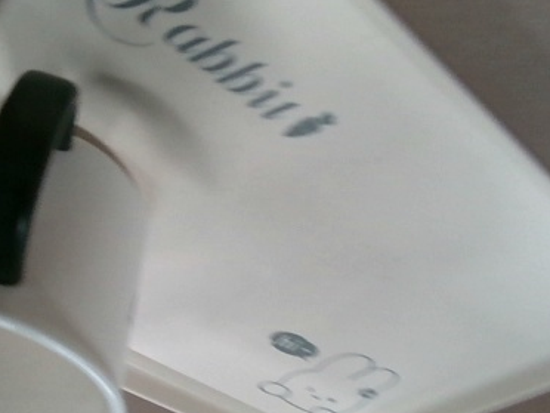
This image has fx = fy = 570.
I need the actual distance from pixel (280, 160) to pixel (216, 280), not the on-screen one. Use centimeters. My estimate is 7.2 cm.
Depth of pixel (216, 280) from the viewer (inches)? Its depth is about 10.0 in.
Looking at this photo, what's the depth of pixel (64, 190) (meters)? 0.171 m or so.
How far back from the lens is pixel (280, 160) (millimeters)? It's 210 mm away.
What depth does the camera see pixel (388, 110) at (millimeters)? About 197 mm from the camera.
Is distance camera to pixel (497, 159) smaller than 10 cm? No.
